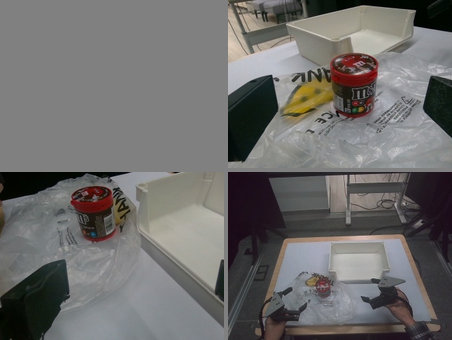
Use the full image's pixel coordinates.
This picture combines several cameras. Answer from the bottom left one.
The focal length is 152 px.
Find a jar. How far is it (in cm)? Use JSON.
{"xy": [94, 211], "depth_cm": 22.7}
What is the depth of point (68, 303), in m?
0.159
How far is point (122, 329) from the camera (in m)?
0.168
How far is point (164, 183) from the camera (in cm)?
26.9
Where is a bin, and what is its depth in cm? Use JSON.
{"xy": [207, 238], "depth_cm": 26.7}
